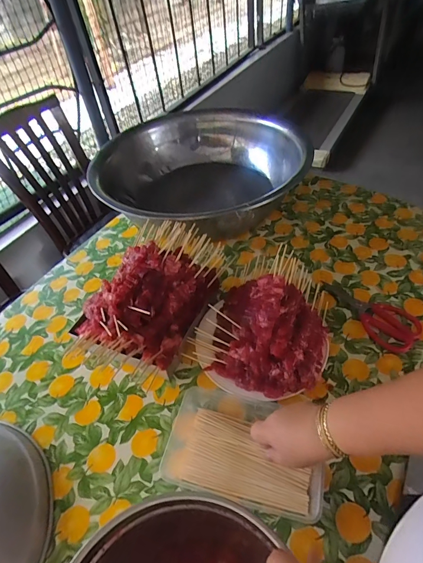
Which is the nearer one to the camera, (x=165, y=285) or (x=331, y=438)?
(x=331, y=438)

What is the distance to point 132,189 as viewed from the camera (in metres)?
1.142

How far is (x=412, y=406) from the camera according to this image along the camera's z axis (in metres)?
0.375

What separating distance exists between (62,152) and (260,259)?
107.2 cm

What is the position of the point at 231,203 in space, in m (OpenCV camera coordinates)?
(0.061, -0.234, 1.063)

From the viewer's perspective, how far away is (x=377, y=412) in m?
0.393

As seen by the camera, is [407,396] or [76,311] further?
[76,311]

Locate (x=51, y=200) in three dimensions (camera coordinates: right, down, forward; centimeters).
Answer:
(-64.3, -32.7, 143.2)

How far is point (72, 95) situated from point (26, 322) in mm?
1150

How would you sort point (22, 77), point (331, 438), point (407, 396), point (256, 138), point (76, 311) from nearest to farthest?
1. point (407, 396)
2. point (331, 438)
3. point (76, 311)
4. point (256, 138)
5. point (22, 77)

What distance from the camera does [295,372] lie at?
1.983ft

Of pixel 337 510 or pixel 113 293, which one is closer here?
pixel 337 510

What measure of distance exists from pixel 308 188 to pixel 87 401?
0.856 metres

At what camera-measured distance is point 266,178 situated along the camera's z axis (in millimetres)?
1120

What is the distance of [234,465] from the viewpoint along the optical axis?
552 mm

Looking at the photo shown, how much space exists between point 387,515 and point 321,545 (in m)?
0.105

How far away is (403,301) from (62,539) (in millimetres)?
755

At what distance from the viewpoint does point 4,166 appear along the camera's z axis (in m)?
1.276

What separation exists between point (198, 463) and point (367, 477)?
0.844 feet

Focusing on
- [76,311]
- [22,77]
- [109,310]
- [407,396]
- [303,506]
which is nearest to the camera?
[407,396]

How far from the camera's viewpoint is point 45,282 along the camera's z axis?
2.984 feet

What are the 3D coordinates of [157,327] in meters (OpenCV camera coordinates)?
(-0.102, 0.088, 0.673)

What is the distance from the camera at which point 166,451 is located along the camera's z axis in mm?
580
